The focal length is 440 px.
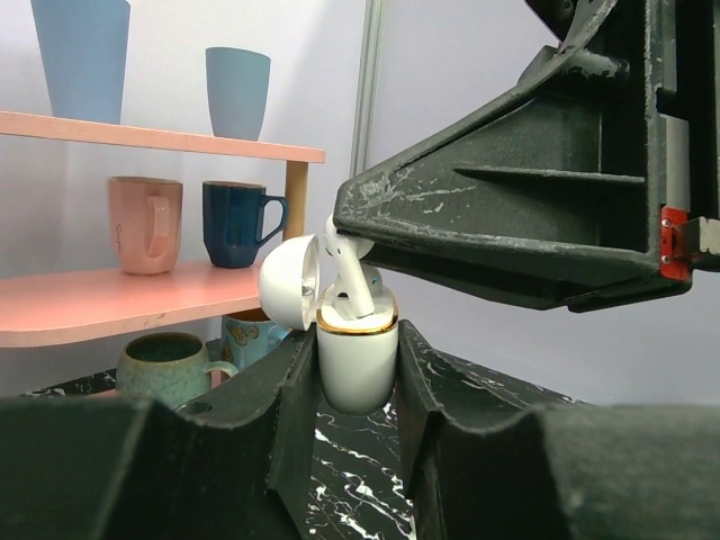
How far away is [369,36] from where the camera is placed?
3.134ft

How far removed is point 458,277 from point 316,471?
441 mm

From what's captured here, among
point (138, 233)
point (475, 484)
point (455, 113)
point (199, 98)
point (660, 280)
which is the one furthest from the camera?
point (455, 113)

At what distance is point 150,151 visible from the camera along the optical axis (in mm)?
653

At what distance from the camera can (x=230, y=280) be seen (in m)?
0.54

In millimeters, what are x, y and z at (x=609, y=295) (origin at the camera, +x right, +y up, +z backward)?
(72, -6, -126)

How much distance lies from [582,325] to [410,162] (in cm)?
78.4

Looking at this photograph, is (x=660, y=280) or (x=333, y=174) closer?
(x=660, y=280)

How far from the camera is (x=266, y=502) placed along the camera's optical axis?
0.07 meters

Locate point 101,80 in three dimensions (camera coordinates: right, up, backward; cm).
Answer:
(-26.6, 19.9, -44.5)

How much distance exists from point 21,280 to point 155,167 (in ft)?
0.88

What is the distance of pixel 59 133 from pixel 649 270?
38.7 cm

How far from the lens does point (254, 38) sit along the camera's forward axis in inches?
29.72

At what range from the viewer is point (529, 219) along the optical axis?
0.392 feet

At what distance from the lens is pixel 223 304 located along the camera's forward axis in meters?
0.47

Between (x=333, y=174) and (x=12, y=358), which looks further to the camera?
(x=333, y=174)

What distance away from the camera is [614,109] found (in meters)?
0.12

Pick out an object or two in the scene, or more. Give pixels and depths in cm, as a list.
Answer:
- pink mug (144, 222): 48.8 cm
- dark blue mug (236, 222): 57.1 cm
- white case (357, 350): 11.2 cm
- green mug (169, 366): 48.5 cm
